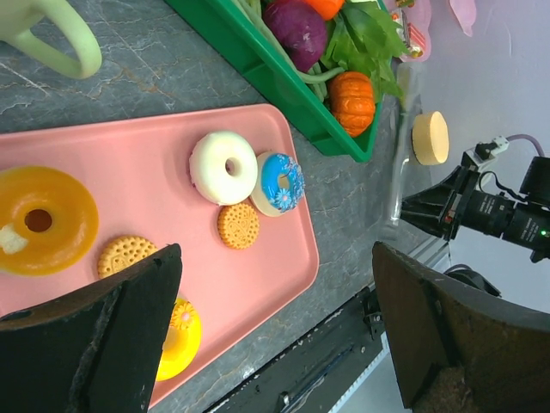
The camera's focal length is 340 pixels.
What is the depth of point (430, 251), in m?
0.729
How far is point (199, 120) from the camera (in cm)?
31.8
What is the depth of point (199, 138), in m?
0.318
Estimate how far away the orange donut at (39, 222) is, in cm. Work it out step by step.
Actual size ≈ 6.5 cm
Opposite edges: (49, 168), (49, 274)
Apparent size = 274 - 168 = 106 px
Distance from the camera = focal length · actual size / apparent size = 340 · 6.5 / 106 = 20.8 cm
